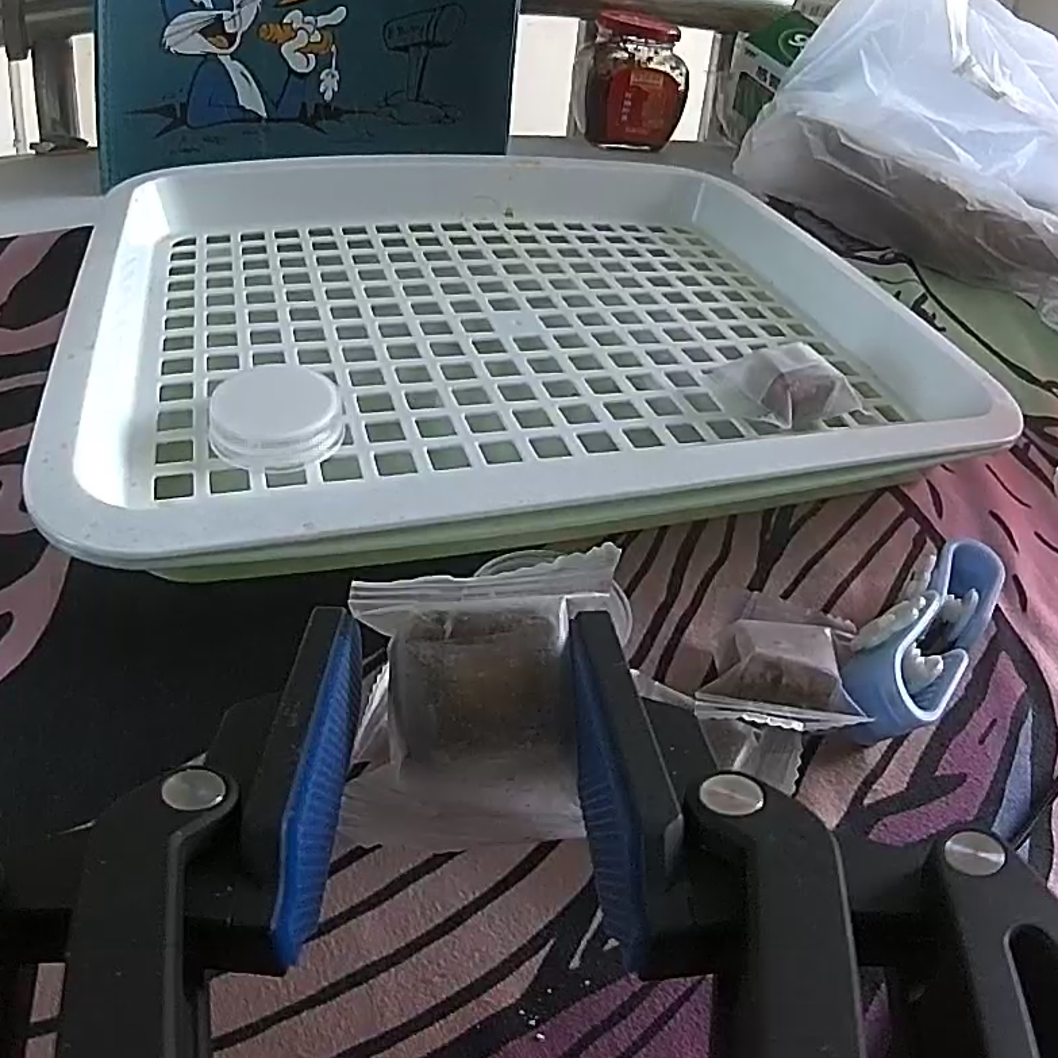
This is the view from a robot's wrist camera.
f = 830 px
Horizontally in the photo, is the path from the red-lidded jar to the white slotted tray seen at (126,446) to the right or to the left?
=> Left.
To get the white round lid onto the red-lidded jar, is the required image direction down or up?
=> Up.
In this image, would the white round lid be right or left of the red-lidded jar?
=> Left.
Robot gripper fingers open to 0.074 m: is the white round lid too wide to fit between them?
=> No.
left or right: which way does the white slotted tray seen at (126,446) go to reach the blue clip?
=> Right.
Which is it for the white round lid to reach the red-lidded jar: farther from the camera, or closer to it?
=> Farther.
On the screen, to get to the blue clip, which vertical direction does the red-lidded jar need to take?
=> Down.
